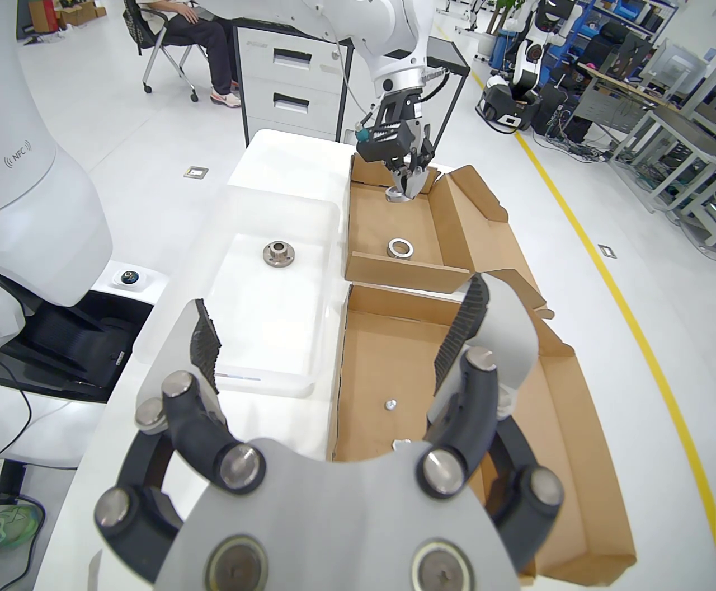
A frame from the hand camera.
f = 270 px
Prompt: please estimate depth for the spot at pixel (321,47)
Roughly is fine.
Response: 0.8 metres

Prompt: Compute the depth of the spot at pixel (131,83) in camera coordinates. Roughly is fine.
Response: 2.3 metres

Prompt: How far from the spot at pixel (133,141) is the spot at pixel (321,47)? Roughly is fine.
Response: 1.8 metres

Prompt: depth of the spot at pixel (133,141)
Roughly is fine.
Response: 1.8 metres

